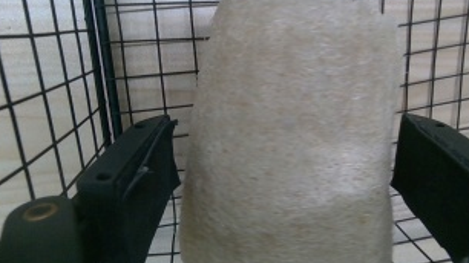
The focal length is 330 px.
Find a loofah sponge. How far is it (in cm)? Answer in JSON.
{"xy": [285, 217], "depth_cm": 7.3}
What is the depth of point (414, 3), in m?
0.137
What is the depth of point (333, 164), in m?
0.074
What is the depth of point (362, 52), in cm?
7.7
